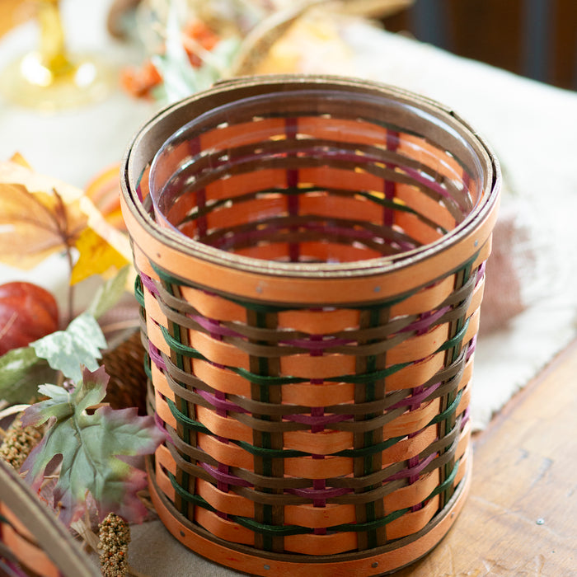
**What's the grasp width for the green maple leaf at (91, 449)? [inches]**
2.9 in, roughly.

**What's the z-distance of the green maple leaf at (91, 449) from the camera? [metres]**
Its depth is about 0.567 m.

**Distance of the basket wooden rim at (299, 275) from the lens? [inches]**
The basket wooden rim at (299, 275) sits about 19.6 in away.

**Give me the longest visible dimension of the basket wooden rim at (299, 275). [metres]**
Around 0.160 m, longest side.

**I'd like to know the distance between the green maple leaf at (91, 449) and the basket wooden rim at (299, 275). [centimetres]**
About 14.6 cm apart.

